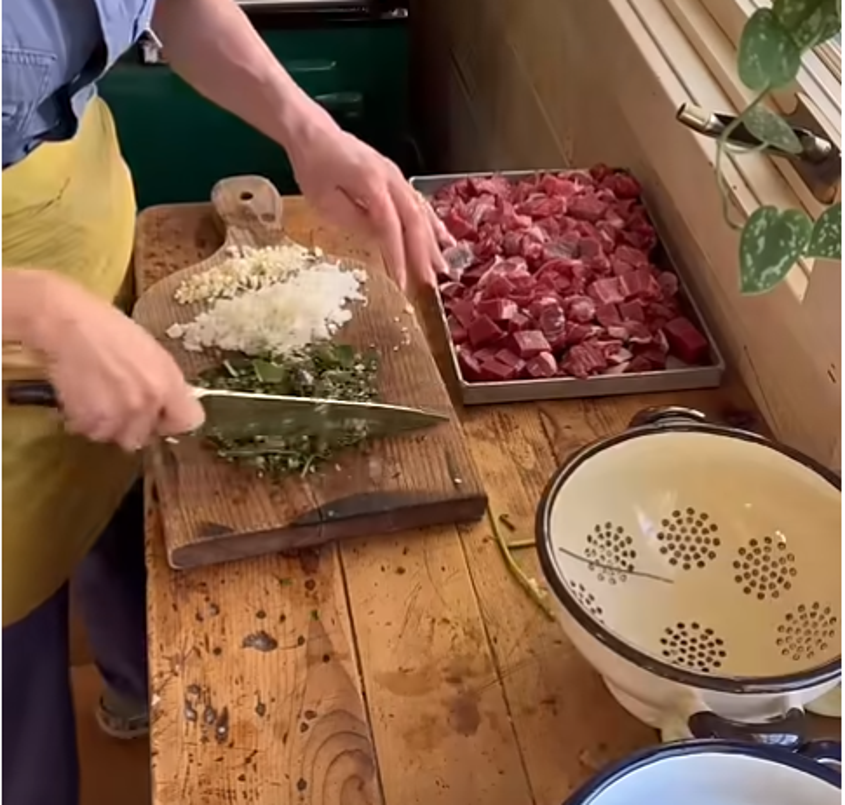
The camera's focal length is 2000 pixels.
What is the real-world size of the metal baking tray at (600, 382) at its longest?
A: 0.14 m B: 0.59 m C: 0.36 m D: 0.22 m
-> C
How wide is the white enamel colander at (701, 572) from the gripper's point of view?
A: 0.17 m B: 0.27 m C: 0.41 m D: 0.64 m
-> B
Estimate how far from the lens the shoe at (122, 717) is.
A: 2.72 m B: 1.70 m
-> A
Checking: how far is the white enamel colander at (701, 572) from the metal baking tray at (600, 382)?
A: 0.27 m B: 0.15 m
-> A
